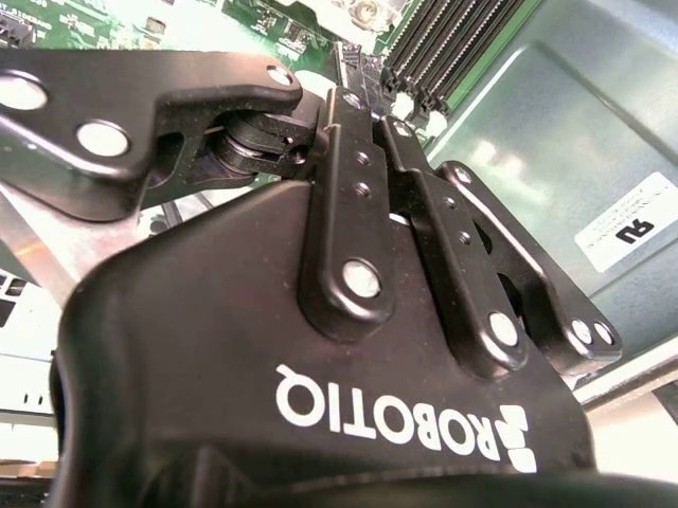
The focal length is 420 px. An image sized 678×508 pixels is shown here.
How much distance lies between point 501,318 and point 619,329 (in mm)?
61

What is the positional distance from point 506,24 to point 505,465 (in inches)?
7.22

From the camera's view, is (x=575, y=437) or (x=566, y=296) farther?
(x=566, y=296)

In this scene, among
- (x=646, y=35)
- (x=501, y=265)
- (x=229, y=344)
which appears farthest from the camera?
(x=646, y=35)

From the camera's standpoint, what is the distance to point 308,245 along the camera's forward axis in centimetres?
8.1

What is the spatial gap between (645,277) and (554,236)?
1.32 inches

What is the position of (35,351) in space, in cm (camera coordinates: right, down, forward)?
(-13.8, 4.6, 19.0)

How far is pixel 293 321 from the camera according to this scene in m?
0.070

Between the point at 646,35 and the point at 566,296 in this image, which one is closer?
the point at 566,296

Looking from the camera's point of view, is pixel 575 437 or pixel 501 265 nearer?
pixel 575 437

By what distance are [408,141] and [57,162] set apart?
0.319 feet

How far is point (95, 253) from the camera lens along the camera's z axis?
0.074 meters

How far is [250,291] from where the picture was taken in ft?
0.231

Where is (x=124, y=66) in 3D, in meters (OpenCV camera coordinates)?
(-0.045, -0.040, 0.089)

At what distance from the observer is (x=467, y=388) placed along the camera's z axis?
0.076 meters

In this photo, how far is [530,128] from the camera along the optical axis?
0.169m

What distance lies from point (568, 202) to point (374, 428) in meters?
0.119

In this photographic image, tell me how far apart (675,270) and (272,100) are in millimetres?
117

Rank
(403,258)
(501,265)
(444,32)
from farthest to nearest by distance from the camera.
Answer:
1. (444,32)
2. (501,265)
3. (403,258)

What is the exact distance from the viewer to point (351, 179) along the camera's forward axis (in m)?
0.095

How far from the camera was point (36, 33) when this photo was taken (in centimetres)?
16.7

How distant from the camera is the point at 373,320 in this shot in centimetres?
7.0

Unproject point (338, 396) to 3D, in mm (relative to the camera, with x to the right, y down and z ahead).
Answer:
(0, 22, 64)
